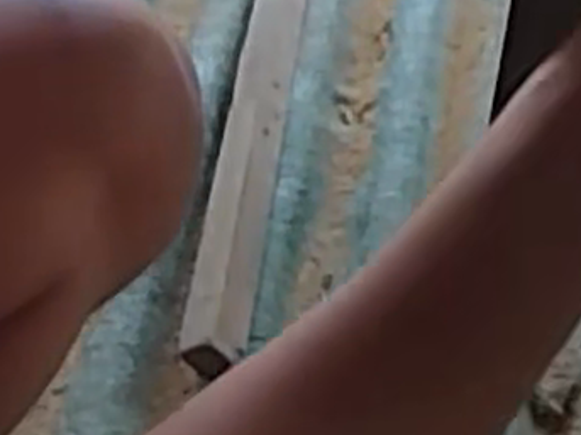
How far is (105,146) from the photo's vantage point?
461 millimetres

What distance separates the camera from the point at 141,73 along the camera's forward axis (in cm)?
46.6

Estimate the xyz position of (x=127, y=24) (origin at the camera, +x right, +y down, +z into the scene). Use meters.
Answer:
(-0.059, -0.071, 0.466)

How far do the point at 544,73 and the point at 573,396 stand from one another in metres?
0.515

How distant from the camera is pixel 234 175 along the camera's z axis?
93.3 centimetres

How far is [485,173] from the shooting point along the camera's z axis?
353 mm

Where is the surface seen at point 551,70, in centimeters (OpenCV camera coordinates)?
(7.4, -4.2, 35.8)

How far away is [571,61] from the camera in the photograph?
1.171 ft

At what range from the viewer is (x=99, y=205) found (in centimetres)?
46.7

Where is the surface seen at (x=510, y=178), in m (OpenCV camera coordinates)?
(0.061, -0.011, 0.351)

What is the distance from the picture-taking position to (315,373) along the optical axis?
35.1 cm

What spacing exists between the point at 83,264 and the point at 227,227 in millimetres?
429

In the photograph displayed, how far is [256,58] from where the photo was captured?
1.030 meters

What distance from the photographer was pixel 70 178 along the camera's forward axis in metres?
0.457
